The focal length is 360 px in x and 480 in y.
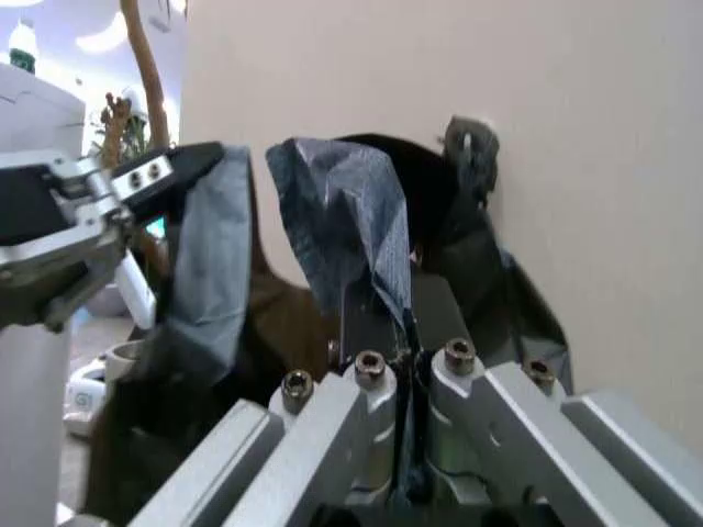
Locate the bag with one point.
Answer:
(341, 214)

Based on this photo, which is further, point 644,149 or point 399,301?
point 644,149

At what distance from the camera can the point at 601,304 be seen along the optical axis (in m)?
0.374

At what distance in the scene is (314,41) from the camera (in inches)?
21.85

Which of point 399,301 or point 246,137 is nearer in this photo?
point 399,301

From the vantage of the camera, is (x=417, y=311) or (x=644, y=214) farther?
(x=644, y=214)

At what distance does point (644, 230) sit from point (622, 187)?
0.127 ft

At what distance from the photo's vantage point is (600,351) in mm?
371

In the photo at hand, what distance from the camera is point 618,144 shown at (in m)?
0.376

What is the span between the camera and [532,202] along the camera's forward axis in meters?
0.410

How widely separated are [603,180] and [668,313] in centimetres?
11.5

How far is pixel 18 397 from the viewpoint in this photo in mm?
996

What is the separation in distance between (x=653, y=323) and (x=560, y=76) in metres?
0.219

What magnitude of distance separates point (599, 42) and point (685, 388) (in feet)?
0.914

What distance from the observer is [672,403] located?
13.50 inches

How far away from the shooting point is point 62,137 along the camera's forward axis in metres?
1.033

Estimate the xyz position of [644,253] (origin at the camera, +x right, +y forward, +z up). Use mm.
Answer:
(299, 361, 9)

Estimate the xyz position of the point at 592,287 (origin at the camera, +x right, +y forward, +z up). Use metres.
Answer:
(0.259, 0.379, -0.017)
